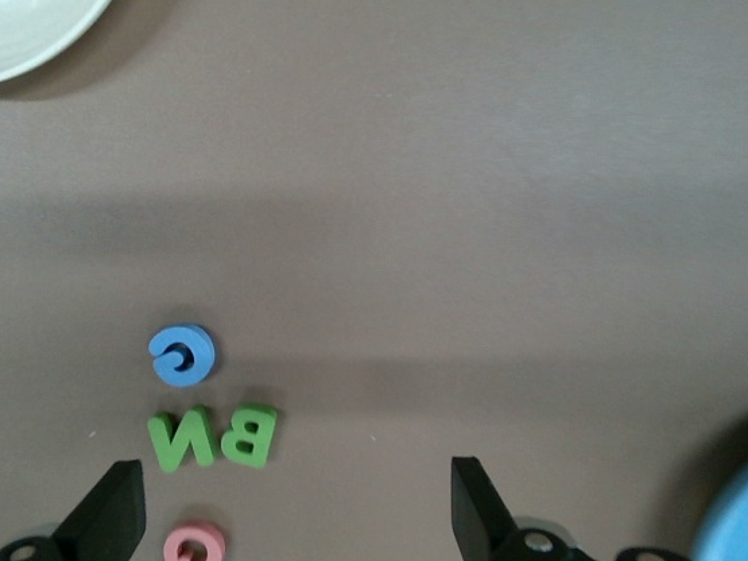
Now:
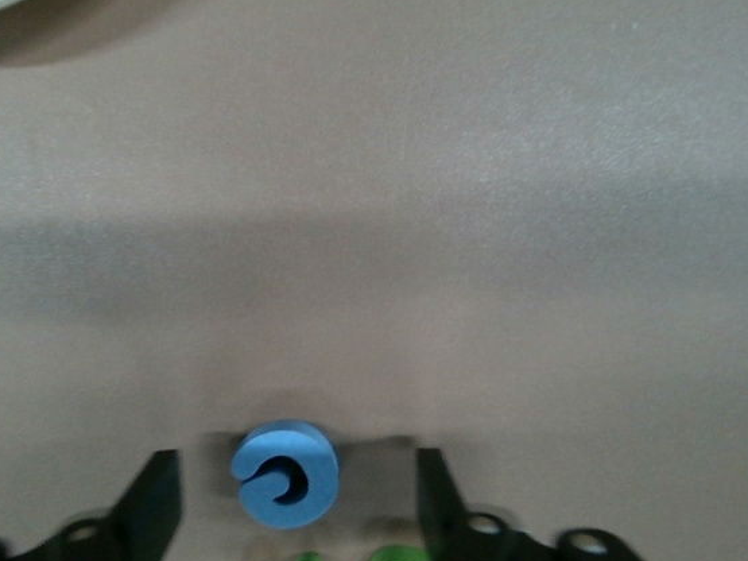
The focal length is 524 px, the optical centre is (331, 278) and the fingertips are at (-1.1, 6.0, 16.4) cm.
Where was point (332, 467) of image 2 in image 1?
[209, 349]
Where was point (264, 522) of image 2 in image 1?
[168, 382]
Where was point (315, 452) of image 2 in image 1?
[198, 340]
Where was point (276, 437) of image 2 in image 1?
[175, 331]
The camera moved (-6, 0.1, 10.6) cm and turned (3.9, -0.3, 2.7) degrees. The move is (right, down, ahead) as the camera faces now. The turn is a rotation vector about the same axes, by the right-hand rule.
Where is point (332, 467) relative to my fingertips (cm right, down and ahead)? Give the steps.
In image 1: (209, 349)
Lens distortion: small
Corrected for the turn = (209, 349) rotated by (-3.9, 0.3, -2.7) degrees = (215, 391)
Parallax in x = 215 - 332 = -117 px
Pixels from centre = 215 - 331 = -116 px
Depth = (focal length * move right - pixels from centre * move ahead) / parallax = (524 * (-6) - (-116) * 10.6) / (-117) = (-3144 - (-1229.6)) / (-117) = -1914.4 / (-117) = 16.4 cm
Right of the camera = (x - centre x) * depth / focal length = (332 - 331) * 16.4 / 524 = 0.0 cm
Down from the camera = (y - centre y) * depth / focal length = (467 - 278) * 16.4 / 524 = 5.9 cm
From the fingertips = (right, down, depth) - fingertips = (0.0, 5.9, 16.4) - (-1.1, 6.0, 16.4) = (1.1, -0.1, 0.0) cm
Between the fingers? yes
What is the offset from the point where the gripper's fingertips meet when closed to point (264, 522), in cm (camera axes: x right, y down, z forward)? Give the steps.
In image 1: (168, 382)
Lens distortion: small
Corrected for the turn = (168, 382) rotated by (-3.9, 0.3, -2.7) degrees = (174, 427)
Parallax in y = 427 - 522 = -95 px
Pixels from centre = 427 - 278 = 149 px
Depth = (focal length * move down - pixels from centre * move ahead) / parallax = (524 * 0.1 - 149 * 10.6) / (-95) = (52.4 - 1579.4) / (-95) = -1527 / (-95) = 16.1 cm
Right of the camera = (x - centre x) * depth / focal length = (264 - 331) * 16.1 / 524 = -2.1 cm
Down from the camera = (y - centre y) * depth / focal length = (522 - 278) * 16.1 / 524 = 7.5 cm
From the fingertips = (right, down, depth) - fingertips = (-2.1, 7.5, 16.1) - (-1.1, 6.0, 16.4) = (-1.0, 1.5, -0.3) cm
Between the fingers? maybe
